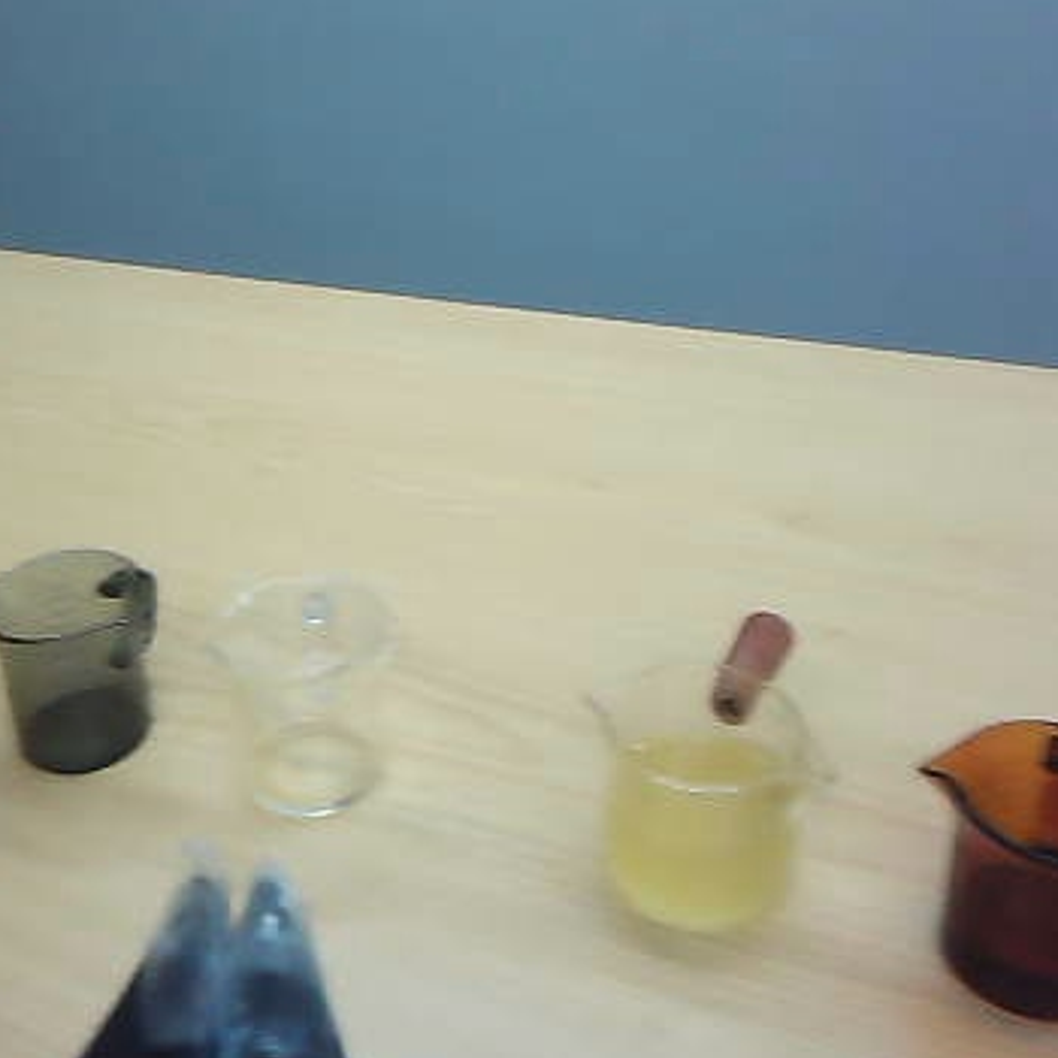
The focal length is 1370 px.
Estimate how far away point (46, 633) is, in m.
0.496
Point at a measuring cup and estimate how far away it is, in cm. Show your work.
Position in the image: (702, 790)
Edge pixels: (700, 665), (733, 929)
Size in the image = √((733 - 700)² + (929 - 665)²) = 266 px
Actual size ≈ 7.8 cm
Distance from the camera = focal length · actual size / size in the image = 1370 · 7.8 / 266 = 40.2 cm
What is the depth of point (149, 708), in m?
0.518
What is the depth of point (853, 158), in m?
1.109
